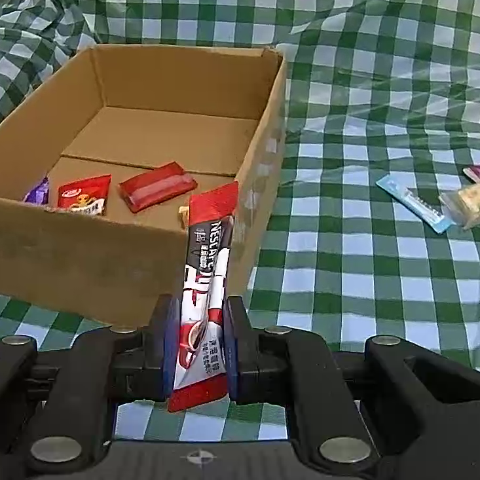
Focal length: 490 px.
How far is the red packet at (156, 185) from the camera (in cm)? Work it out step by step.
Physical size ≈ 8.1 cm
Edge pixels: (123, 198), (187, 173)
Apparent size = sqrt((187 - 123)^2 + (198 - 173)^2) = 69 px
Depth = focal length * physical size / apparent size = 490 * 8.1 / 69 = 57.5 cm
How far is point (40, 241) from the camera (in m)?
0.41
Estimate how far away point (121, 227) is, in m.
0.37
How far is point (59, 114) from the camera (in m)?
0.63
